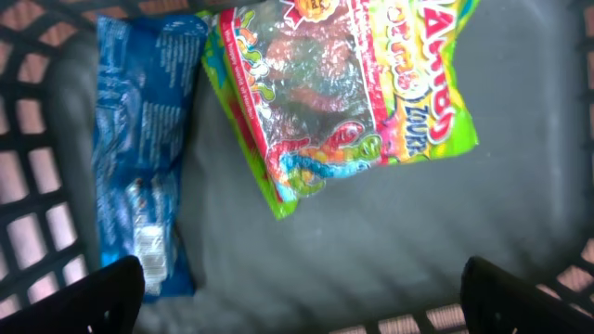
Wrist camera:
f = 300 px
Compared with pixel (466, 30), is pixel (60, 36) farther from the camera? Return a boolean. false
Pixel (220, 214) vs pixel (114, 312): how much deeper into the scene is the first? 13.5 cm
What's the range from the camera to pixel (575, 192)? 22.8 cm
